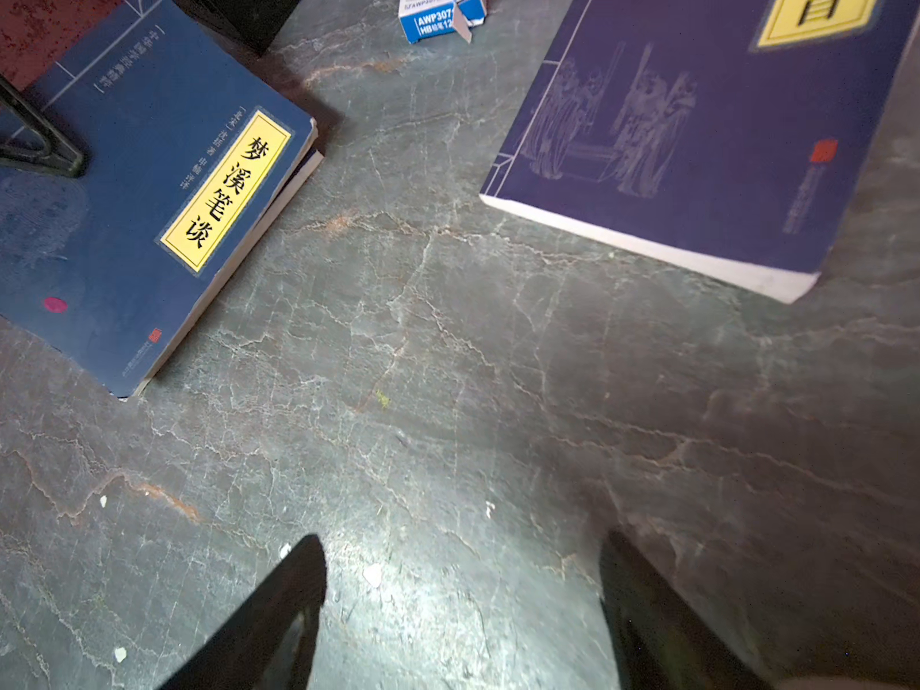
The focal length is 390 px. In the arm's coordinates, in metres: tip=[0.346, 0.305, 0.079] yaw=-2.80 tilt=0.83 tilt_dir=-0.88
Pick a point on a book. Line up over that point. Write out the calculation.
Book: pixel (686, 147)
Spot straight below the gripper: (519, 526)
Gap right in the picture ≈ 0.076 m
Gap up in the picture ≈ 0.132 m
Picture right, in the arm's axes = (cos(yaw), sin(yaw)) = (cos(-2.80), sin(-2.80)) = (-0.942, -0.335)
Picture up, in the arm's axes = (-sin(yaw), cos(yaw)) = (0.335, -0.942)
Move = gap right × picture right + gap up × picture up = 0.076 × (-0.942, -0.335) + 0.132 × (0.335, -0.942) = (-0.027, -0.150) m
New position = tip + move = (0.346, 0.305) + (-0.027, -0.150) = (0.319, 0.155) m
Distance to move = √((-0.027)² + (-0.150)²) = 0.152 m
Lined up to begin with (within 0.02 m)? 0.152 ≥ 0.02, so no
